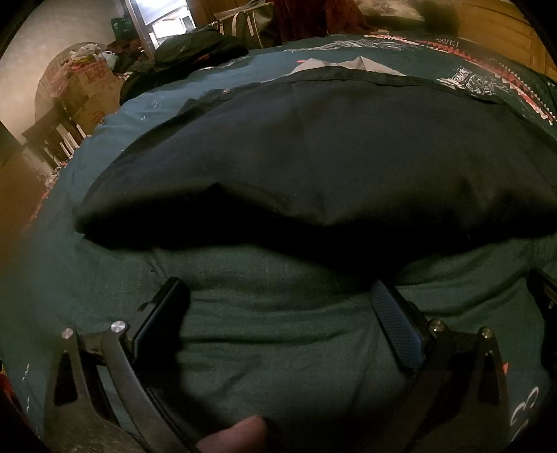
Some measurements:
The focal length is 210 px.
<question>What's the distance to the teal bedspread @ (264, 330) from the camera position? [mm] Roughly is fine.</question>
<answer>78</answer>
<question>Quick one: the point at (173, 181) or the point at (278, 104), which is farther out from the camera?</question>
<answer>point at (278, 104)</answer>
<question>Is it the case that the point at (347, 296) lies farther from the camera than the point at (120, 250)? Write 1 for yes and 0 for no.</question>
<answer>0</answer>
